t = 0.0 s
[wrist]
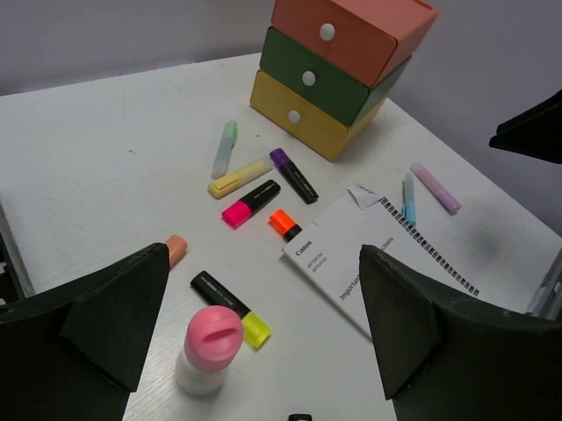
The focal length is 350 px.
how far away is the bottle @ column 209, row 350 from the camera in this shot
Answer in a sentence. The distance from the camera to the bottle @ column 209, row 350 is 24.4cm.
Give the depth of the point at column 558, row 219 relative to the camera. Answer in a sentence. The point at column 558, row 219 appears at a camera distance of 69.4cm.
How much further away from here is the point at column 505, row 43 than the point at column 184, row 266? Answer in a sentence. Along the depth axis, the point at column 505, row 43 lies beyond the point at column 184, row 266 by 23.8cm.
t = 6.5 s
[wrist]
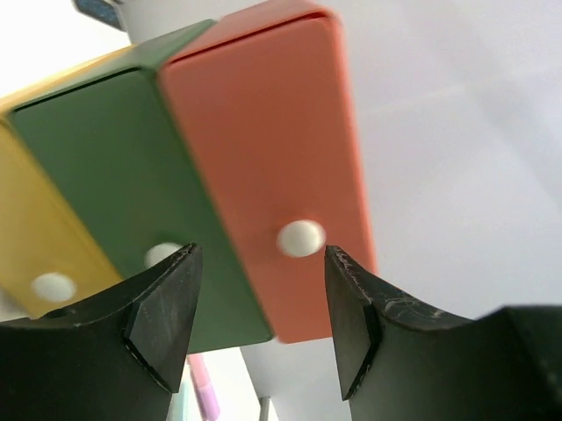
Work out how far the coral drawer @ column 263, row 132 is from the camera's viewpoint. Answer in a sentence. The coral drawer @ column 263, row 132 is at a depth of 15.7cm.
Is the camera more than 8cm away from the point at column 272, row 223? yes
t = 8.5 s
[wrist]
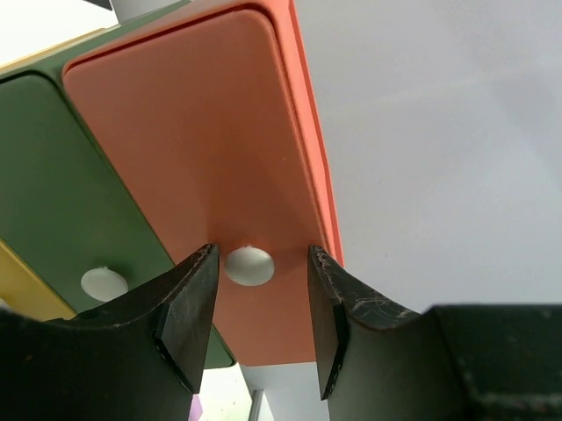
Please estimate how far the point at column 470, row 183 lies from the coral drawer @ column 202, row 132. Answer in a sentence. A string stretched from the point at column 470, row 183 to the coral drawer @ column 202, row 132 would measure 50.4cm.
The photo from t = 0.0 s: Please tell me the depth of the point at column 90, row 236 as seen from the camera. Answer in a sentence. The point at column 90, row 236 has a depth from the camera of 39.8cm.
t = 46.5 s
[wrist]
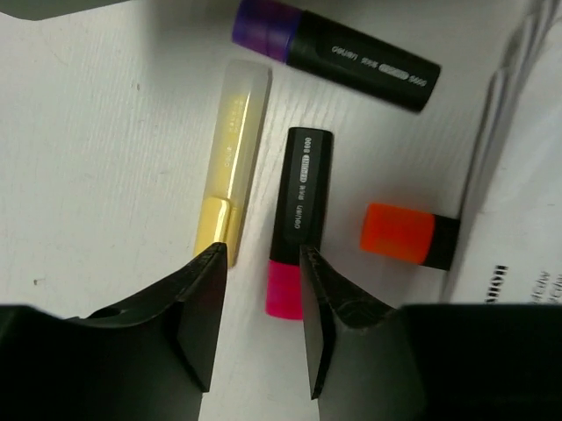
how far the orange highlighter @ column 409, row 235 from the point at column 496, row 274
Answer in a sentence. The straight-line distance between the orange highlighter @ column 409, row 235 and the point at column 496, row 274 is 4.3cm.
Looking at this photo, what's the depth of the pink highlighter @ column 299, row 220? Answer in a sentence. The depth at the pink highlighter @ column 299, row 220 is 18.2cm.
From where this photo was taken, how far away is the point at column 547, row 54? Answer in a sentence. From where the picture was taken, the point at column 547, row 54 is about 13.2cm away.
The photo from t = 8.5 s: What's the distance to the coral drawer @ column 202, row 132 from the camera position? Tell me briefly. The coral drawer @ column 202, row 132 sits 11.9cm from the camera.
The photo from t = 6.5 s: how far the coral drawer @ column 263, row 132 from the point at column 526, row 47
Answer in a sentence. The real-world distance between the coral drawer @ column 263, row 132 and the point at column 526, row 47 is approximately 53.4cm.
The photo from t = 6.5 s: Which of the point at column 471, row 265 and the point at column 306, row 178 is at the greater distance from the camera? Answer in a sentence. Of the point at column 471, row 265 and the point at column 306, row 178, the one with the larger depth is the point at column 471, row 265.
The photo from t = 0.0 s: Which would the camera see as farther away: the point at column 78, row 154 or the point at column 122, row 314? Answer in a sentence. Between the point at column 78, row 154 and the point at column 122, row 314, the one lying at greater depth is the point at column 78, row 154.
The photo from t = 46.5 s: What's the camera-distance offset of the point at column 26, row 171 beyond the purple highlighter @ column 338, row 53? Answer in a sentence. The additional distance from the camera to the point at column 26, row 171, beyond the purple highlighter @ column 338, row 53, is 5.6cm.
